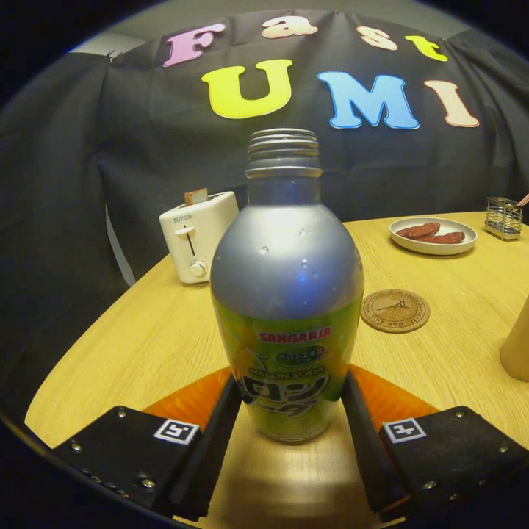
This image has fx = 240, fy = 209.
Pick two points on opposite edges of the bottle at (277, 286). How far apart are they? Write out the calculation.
Real size ≈ 5.9 cm
Edges: (214, 303), (362, 265)
Size in the image = √((362 - 214)² + (303 - 265)²) = 153 px
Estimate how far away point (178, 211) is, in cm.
37.9
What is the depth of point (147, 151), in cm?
60.4
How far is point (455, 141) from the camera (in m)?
0.65
